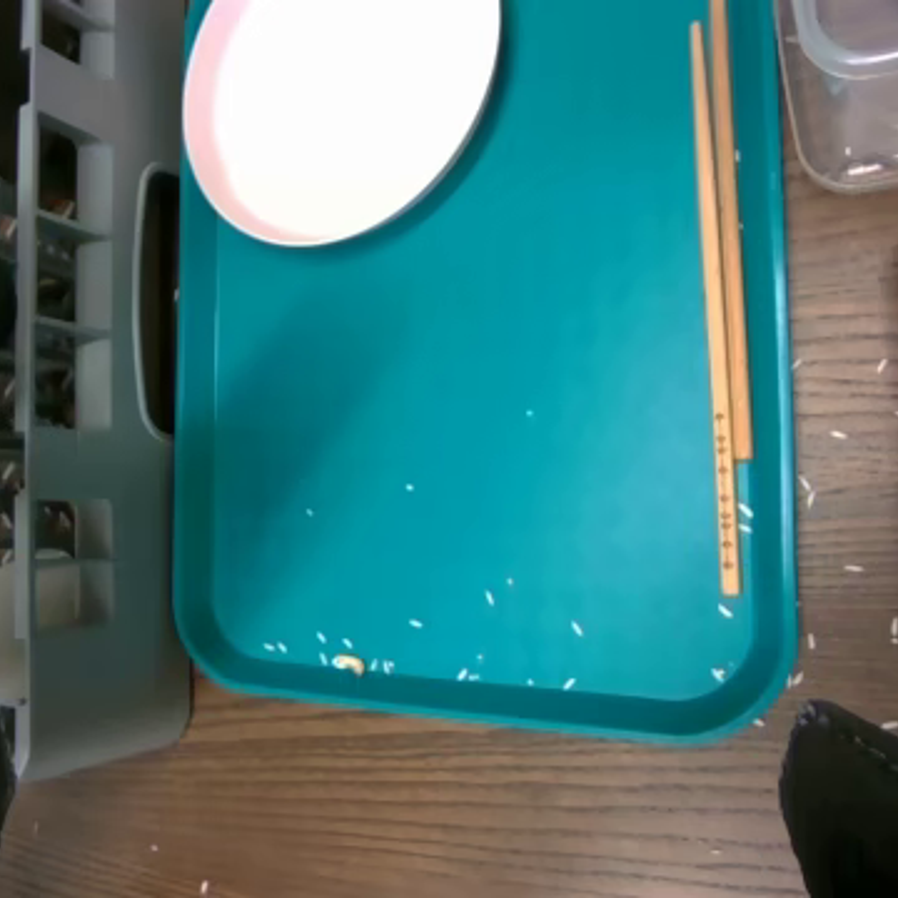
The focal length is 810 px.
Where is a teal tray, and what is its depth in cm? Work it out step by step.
Position in the image: (445, 370)
Opposite edges: (486, 113), (486, 719)
Size in pixels = 719 - 113 = 606 px
Real size ≈ 28.1 cm
Depth = focal length × real size / size in pixels = 810 × 28.1 / 606 = 37.6 cm
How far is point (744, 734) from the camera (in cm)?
32.1
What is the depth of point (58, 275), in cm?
40.6
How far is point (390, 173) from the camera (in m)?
0.402
